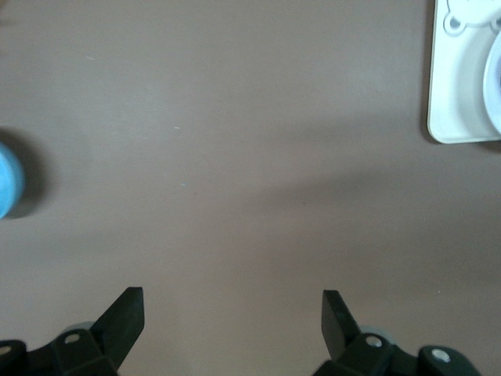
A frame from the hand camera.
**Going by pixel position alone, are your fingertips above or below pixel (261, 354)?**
The fingertips appear above pixel (261, 354) in the image.

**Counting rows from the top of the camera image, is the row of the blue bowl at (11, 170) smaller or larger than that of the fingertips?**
The row number is smaller for the blue bowl at (11, 170).

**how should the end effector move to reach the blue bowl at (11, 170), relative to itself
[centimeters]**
Estimate: 31.3 cm left, 6.9 cm up and 24.4 cm forward.

